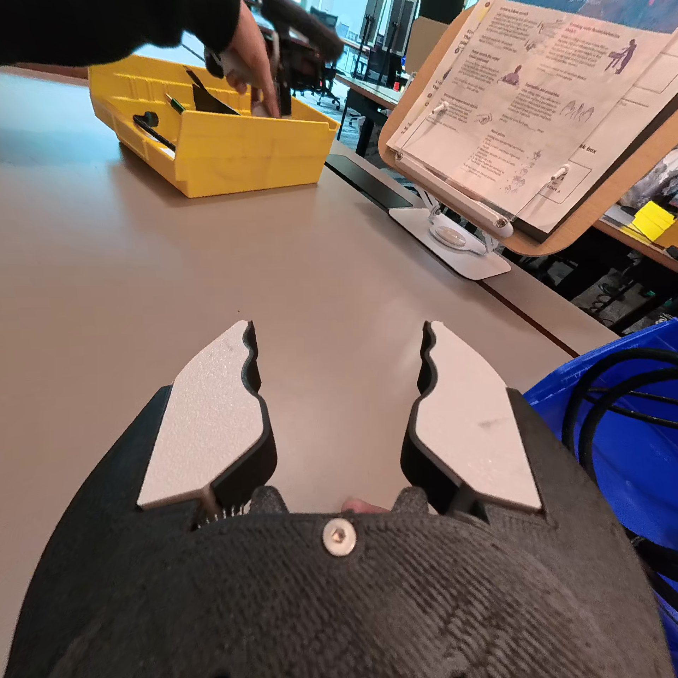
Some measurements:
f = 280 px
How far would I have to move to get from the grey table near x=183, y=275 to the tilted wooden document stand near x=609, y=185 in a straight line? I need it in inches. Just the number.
19.2

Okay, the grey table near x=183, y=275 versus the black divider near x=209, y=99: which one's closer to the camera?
grey table

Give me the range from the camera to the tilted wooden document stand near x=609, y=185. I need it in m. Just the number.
0.330

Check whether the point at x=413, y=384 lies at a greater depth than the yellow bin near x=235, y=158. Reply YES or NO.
NO

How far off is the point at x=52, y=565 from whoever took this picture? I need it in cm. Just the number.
4.9

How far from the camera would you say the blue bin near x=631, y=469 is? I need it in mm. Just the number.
288

